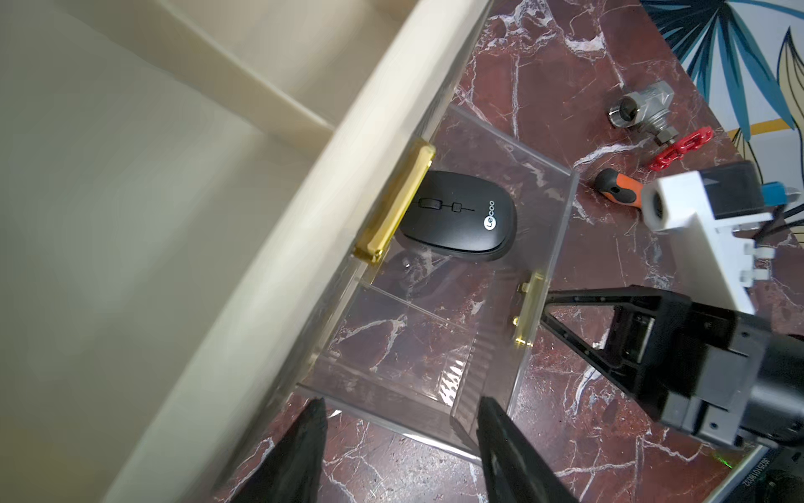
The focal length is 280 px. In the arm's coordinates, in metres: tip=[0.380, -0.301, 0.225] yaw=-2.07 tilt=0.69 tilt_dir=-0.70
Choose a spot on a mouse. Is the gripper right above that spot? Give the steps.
Mouse: at (459, 217)
Spot straight below the gripper: (369, 344)
Error right in the image ~ 0.057 m
Error up in the image ~ 0.092 m
Image right, in the arm's axes = (cos(yaw), sin(yaw)) = (cos(-2.07), sin(-2.07)) = (-0.479, -0.878)
Image up, in the arm's axes = (-sin(yaw), cos(yaw)) = (0.878, -0.479)
Move = error right * image right + error up * image up = 0.057 * (-0.479, -0.878) + 0.092 * (0.878, -0.479) = (0.053, -0.094) m
Goal = tip + move = (0.380, -0.301) + (0.053, -0.094) = (0.433, -0.395) m
Length of the move = sqrt(0.053**2 + (-0.094)**2) = 0.108 m
Lined up (within 0.02 m)? 0.108 >= 0.02, so no
